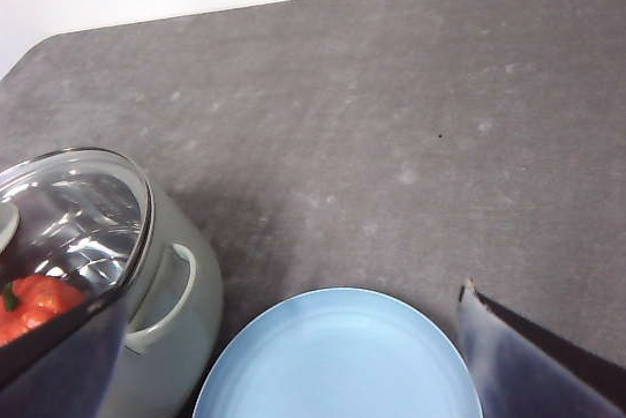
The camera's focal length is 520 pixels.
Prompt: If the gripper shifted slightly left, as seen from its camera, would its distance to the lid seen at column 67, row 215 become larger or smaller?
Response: smaller

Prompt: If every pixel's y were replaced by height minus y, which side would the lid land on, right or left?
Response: left

